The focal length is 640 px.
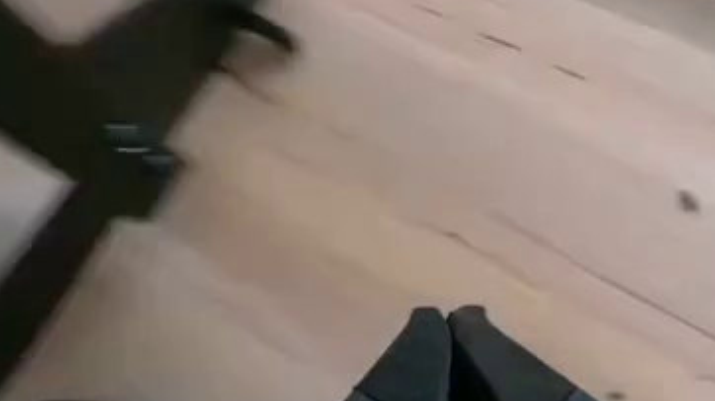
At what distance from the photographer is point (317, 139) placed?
0.167 metres

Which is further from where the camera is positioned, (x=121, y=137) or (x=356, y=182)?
(x=356, y=182)

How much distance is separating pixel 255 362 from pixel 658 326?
9.1cm

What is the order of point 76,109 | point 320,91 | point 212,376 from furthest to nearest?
point 320,91 → point 212,376 → point 76,109

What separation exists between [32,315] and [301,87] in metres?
0.088

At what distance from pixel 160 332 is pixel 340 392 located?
4.8 cm

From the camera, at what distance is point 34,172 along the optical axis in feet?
0.598

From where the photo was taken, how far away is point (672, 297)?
0.135m

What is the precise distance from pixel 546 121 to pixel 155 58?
0.313ft

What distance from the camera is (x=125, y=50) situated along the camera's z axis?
0.147 m

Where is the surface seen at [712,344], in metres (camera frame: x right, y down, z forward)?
(0.075, 0.030, 0.130)

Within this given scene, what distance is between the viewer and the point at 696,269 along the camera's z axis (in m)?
0.136

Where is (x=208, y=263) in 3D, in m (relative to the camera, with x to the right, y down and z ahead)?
(-0.037, 0.016, 0.161)

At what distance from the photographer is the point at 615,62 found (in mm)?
157

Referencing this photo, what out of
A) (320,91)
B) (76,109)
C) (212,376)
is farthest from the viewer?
(320,91)

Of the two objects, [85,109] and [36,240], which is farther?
[36,240]

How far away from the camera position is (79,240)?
0.528 feet

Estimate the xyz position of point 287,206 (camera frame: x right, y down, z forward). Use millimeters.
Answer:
(-17, 2, 162)

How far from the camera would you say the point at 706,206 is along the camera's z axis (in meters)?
0.140

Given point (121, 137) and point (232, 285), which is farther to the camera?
point (232, 285)

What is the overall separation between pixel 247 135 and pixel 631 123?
0.317ft

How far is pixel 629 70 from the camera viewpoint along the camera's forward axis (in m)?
0.155

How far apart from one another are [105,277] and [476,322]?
10.8 centimetres
